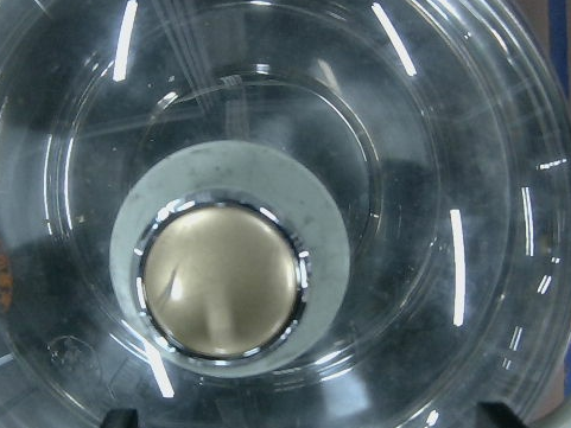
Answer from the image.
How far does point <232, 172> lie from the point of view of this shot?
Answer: Roughly 6.0 inches
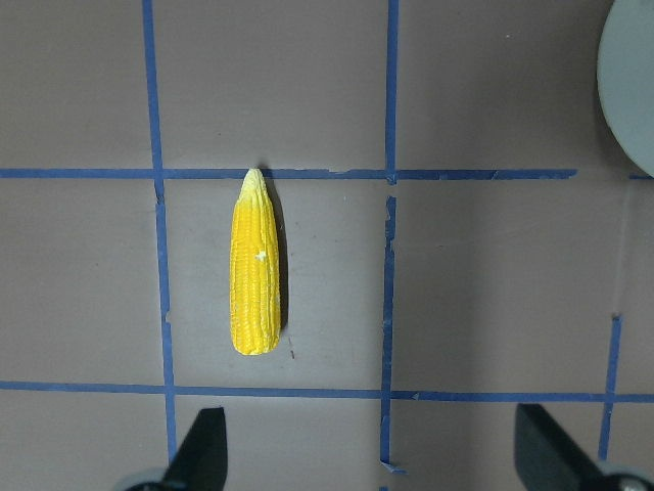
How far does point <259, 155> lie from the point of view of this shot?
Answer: Roughly 18.9 inches
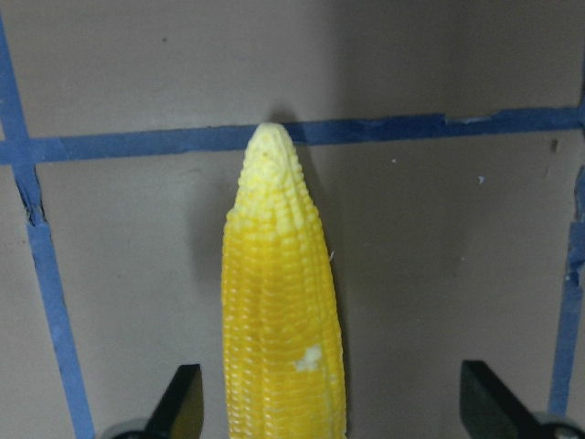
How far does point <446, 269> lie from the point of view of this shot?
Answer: Roughly 7.2 inches
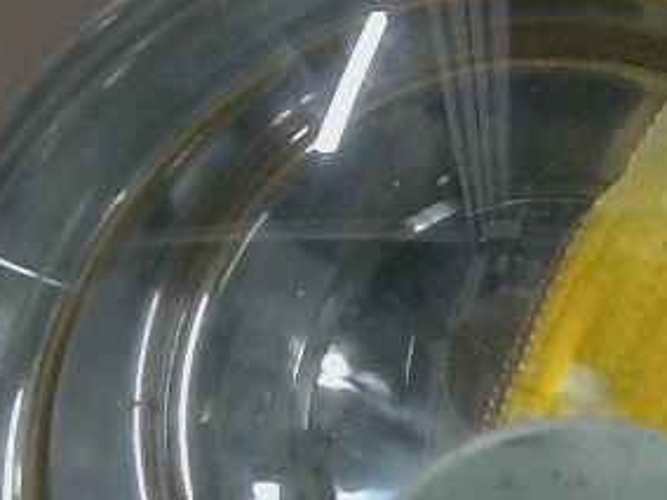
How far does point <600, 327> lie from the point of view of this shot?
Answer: Roughly 9.1 inches
